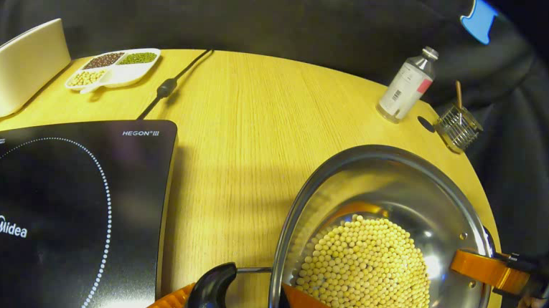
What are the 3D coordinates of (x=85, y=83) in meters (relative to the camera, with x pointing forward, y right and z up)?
(0.252, -0.278, 0.144)

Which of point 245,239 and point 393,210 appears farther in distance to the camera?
point 393,210

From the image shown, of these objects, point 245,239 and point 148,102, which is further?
point 148,102

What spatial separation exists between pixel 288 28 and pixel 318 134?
27.6 cm

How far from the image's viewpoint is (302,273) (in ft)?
0.54

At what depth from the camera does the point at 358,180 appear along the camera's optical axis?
190 mm

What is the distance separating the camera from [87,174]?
0.13 m

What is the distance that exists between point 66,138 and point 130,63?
24.0cm

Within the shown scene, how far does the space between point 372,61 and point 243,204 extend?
0.48 meters

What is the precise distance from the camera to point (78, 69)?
0.30 m

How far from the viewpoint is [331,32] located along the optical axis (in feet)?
1.32

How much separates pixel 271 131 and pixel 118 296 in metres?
0.24

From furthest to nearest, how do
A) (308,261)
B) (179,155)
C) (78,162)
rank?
1. (179,155)
2. (308,261)
3. (78,162)

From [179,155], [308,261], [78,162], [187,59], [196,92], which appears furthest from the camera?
[187,59]

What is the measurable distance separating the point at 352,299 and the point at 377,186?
120mm

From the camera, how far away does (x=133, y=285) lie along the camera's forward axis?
0.09 m

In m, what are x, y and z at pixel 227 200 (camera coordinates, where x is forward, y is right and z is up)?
(0.196, -0.042, -0.047)

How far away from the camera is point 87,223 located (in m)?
0.10

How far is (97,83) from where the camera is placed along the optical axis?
254mm

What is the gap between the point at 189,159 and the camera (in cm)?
21.6

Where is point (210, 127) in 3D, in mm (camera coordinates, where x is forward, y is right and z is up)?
(256, -72, 37)

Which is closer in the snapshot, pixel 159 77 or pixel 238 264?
pixel 238 264

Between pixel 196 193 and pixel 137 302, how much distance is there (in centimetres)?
12.1
